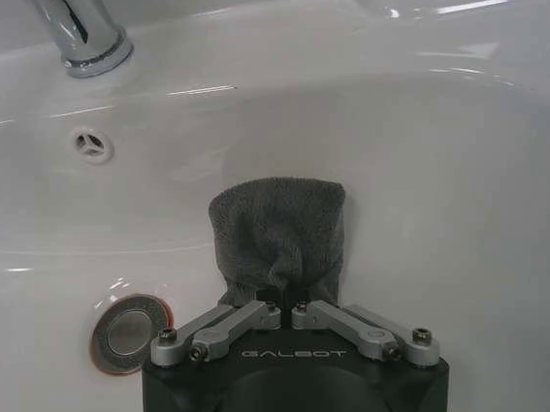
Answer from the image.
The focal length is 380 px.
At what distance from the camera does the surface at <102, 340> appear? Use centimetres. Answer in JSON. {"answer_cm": 26.9}
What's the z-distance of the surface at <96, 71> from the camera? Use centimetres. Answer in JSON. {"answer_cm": 24.8}
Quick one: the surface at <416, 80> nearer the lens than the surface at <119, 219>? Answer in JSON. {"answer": true}
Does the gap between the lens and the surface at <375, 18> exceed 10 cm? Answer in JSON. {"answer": true}
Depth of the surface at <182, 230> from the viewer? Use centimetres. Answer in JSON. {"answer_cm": 27.8}
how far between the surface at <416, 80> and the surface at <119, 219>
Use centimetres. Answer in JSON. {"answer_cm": 21.9}
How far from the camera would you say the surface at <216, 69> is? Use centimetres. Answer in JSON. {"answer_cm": 23.2}
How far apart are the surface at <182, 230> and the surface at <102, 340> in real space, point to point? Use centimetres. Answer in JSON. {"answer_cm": 9.9}
